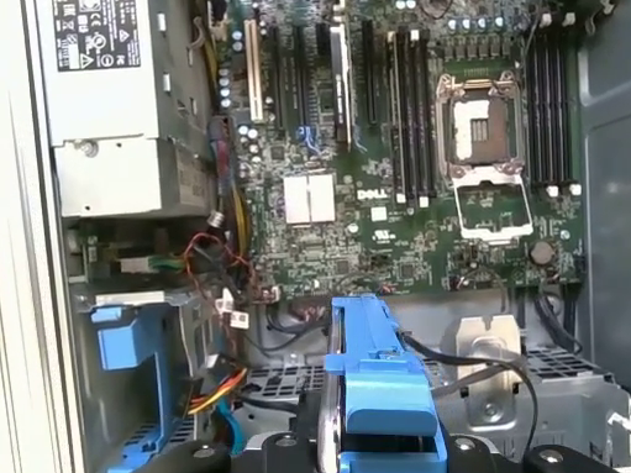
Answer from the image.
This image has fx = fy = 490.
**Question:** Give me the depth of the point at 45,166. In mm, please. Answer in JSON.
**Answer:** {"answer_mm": 310}

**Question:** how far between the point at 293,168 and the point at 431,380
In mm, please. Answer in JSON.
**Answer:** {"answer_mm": 224}

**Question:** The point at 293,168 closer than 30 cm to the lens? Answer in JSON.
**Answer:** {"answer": false}

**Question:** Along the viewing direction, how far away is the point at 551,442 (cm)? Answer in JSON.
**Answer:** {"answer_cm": 36.5}

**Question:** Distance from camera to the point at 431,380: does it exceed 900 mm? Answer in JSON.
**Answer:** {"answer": false}

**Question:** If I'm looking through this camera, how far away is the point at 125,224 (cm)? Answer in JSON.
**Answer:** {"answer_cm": 37.4}

